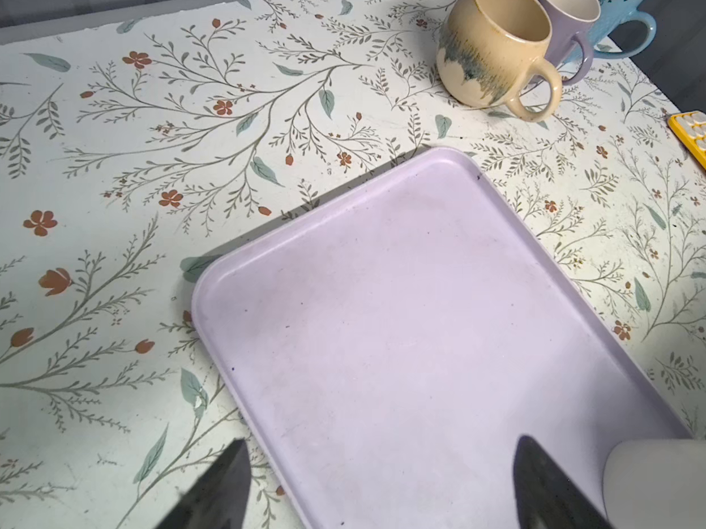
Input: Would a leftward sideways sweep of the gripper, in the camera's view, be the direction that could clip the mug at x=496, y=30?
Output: No.
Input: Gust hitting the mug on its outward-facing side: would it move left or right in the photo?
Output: Left.
